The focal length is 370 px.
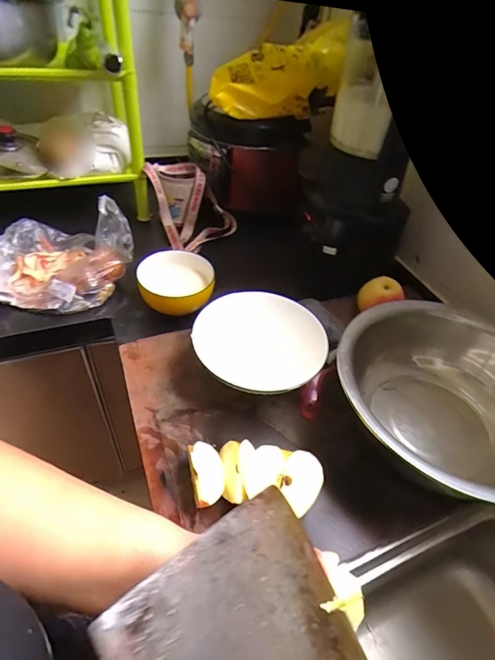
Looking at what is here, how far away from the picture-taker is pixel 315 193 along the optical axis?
70.4cm

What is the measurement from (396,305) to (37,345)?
1.966 feet

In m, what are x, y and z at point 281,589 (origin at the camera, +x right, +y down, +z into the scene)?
(0.018, 0.138, 0.199)

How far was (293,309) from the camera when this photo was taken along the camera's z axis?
561 mm

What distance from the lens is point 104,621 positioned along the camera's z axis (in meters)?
0.15

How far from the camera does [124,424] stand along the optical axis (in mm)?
855

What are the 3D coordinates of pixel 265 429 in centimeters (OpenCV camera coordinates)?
(2.5, 13.7, 51.4)

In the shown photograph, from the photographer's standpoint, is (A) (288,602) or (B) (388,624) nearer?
(A) (288,602)

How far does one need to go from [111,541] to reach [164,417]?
0.28 meters

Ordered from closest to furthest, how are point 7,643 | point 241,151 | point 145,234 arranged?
point 7,643 → point 241,151 → point 145,234

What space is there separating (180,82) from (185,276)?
2.359 feet

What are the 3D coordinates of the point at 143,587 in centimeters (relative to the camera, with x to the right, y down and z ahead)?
(-4.5, 11.1, 16.1)

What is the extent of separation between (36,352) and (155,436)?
1.060ft

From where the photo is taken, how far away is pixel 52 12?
2.248ft

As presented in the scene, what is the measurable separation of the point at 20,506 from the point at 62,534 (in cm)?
3.4

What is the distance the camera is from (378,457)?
0.48 metres

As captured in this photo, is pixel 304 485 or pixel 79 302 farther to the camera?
pixel 79 302

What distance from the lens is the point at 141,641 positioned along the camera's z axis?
15.2 centimetres

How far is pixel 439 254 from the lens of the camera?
874 millimetres

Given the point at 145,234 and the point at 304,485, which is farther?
the point at 145,234

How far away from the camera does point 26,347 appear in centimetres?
64.8

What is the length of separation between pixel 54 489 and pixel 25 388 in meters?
0.66

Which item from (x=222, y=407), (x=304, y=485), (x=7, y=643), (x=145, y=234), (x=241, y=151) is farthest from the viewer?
(x=145, y=234)
